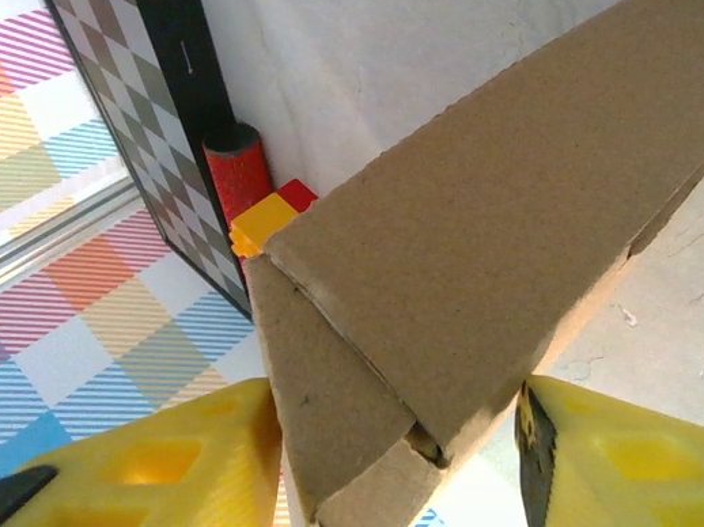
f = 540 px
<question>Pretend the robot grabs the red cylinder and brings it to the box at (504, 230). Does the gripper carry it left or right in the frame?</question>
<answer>right</answer>
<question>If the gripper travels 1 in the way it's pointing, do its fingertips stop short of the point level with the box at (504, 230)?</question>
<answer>no</answer>
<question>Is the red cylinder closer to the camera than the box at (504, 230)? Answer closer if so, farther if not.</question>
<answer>farther</answer>
